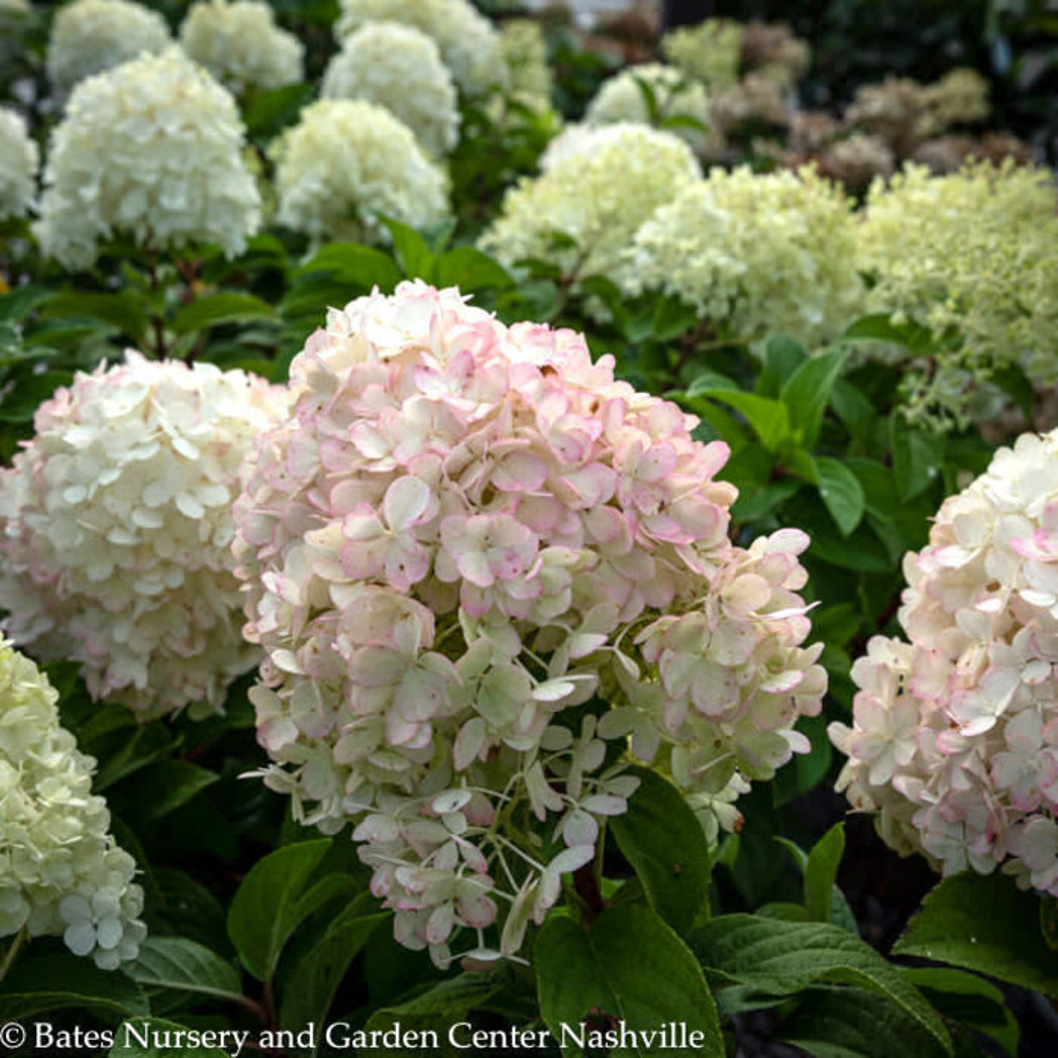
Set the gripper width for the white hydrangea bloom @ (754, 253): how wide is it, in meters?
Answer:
0.114 meters
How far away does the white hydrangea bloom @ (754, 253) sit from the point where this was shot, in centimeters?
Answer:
100.6 centimeters
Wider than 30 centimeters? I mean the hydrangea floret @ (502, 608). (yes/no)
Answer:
No
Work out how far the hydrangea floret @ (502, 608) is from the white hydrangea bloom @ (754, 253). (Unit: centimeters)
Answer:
48.0 centimeters
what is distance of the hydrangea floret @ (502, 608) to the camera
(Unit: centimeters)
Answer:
57.2 centimeters
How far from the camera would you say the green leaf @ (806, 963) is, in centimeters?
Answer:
63.5 centimeters
